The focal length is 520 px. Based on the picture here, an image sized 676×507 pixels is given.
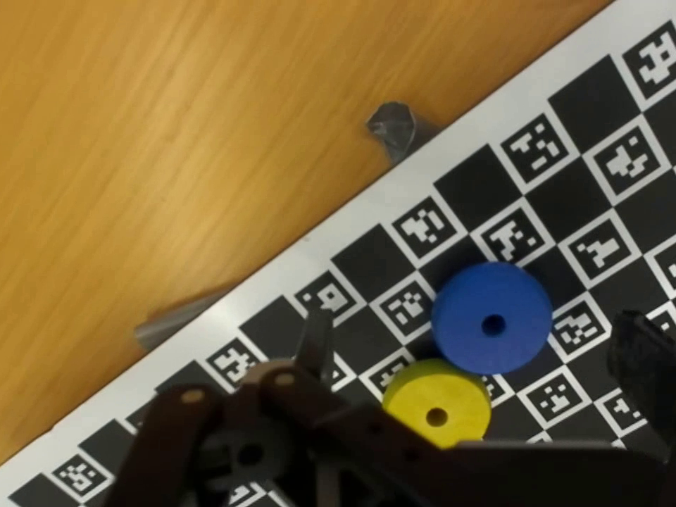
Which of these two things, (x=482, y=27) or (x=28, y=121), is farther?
(x=28, y=121)

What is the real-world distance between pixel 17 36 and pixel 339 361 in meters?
0.14

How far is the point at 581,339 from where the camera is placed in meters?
0.17

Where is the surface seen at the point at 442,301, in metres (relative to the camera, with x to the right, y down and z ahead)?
(0.034, 0.016, 0.164)

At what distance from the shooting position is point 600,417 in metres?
0.18

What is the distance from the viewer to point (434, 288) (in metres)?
0.17

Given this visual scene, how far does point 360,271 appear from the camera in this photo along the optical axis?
16.9 cm

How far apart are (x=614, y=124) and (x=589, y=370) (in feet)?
0.28

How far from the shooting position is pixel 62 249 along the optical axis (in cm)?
18.9

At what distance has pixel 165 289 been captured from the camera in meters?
0.19

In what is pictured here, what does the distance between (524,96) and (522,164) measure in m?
0.02

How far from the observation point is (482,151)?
15.4cm

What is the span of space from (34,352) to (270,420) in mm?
136

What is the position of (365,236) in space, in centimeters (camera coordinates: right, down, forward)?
(0.9, -0.5, 16.5)

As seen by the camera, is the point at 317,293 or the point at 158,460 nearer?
the point at 158,460

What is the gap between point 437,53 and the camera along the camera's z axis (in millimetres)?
155

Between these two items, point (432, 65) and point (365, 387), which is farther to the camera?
point (365, 387)
